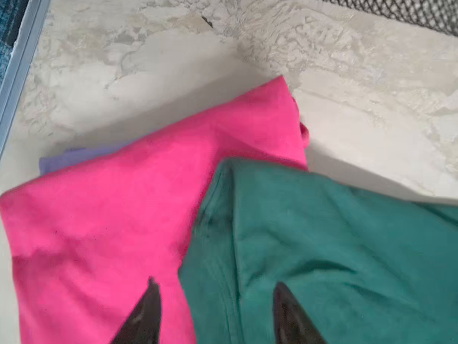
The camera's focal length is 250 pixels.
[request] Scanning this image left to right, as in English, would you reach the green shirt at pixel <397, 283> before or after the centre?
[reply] After.
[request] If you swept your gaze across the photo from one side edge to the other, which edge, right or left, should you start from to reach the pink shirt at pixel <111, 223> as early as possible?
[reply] Left.
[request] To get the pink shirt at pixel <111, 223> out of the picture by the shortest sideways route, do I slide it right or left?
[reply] Left.
